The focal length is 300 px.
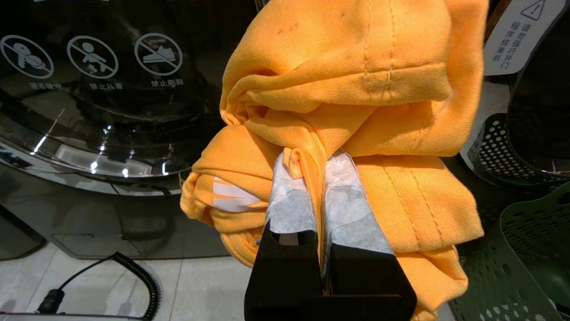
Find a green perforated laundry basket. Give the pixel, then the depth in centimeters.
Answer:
[530,254], 66.4 centimeters

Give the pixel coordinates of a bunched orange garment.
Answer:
(359, 102)

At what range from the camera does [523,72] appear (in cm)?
34.8

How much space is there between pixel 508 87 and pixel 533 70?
0.030 metres

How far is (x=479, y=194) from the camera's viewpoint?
0.528m

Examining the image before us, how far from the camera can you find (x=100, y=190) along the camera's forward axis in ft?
1.639

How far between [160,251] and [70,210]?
0.701 ft

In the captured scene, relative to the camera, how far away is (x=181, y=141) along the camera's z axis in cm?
45.5

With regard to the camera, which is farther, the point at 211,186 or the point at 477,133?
the point at 477,133

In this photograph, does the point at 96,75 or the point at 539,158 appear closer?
the point at 96,75

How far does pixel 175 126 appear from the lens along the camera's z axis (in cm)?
43.4

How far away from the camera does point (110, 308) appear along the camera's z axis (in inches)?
26.51

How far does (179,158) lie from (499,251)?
53.2cm

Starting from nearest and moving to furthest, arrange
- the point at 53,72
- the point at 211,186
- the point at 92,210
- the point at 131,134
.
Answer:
the point at 211,186, the point at 53,72, the point at 131,134, the point at 92,210

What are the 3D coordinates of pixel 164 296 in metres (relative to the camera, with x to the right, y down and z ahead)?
(-0.283, 0.317, 0.694)

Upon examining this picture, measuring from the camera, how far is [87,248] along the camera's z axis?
680mm

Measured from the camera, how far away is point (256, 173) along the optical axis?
14.5cm

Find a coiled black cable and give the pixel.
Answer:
(151, 286)

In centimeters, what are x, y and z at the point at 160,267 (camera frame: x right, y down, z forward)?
(-31.0, 26.4, 73.8)

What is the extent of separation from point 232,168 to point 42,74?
355mm
